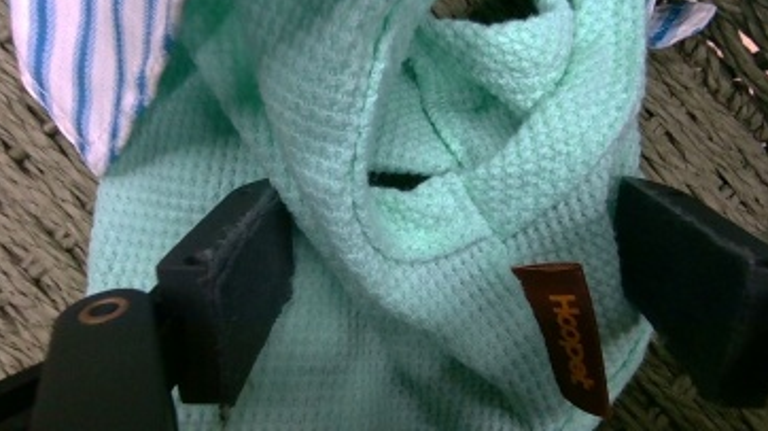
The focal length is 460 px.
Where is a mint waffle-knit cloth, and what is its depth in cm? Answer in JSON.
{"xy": [327, 88], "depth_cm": 7.6}
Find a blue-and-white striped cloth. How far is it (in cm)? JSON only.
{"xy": [88, 88], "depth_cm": 9.3}
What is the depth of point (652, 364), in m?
0.122
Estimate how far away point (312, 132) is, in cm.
7.8
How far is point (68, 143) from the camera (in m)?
0.116
